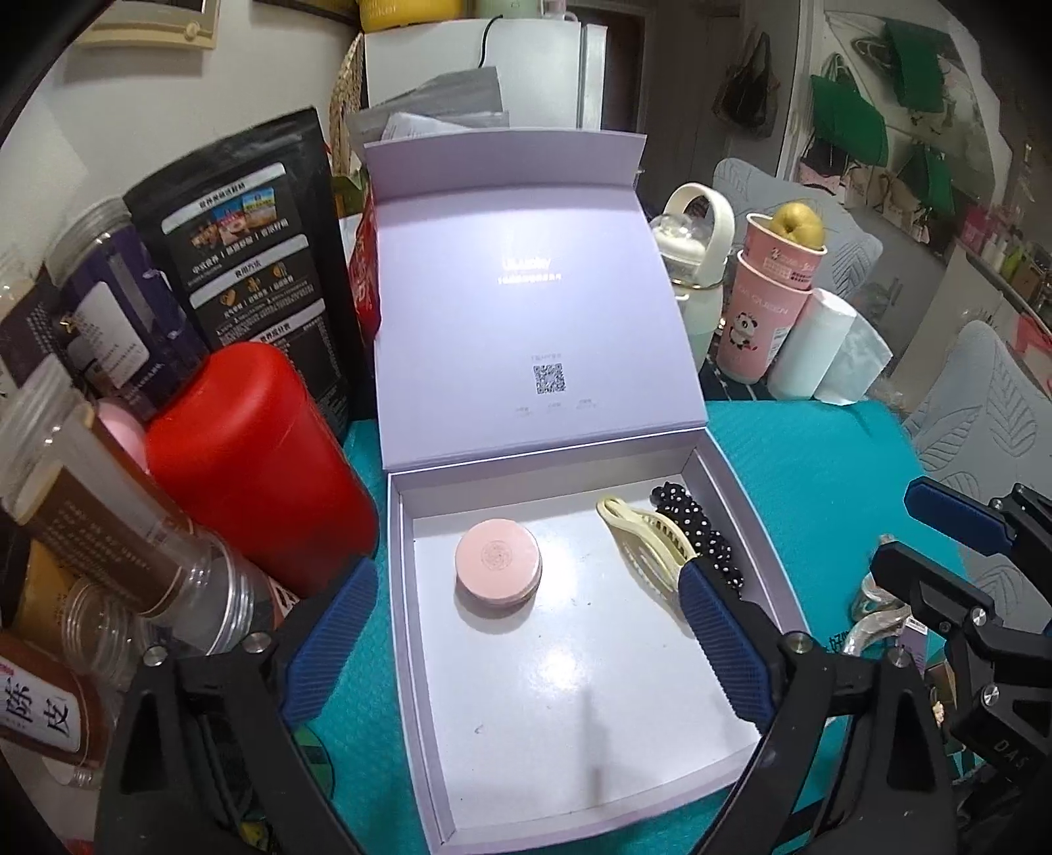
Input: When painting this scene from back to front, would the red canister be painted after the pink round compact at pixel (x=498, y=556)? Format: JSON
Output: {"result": "yes"}
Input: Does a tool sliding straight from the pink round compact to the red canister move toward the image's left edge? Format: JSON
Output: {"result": "yes"}
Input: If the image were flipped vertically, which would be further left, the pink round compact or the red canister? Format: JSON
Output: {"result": "the red canister"}
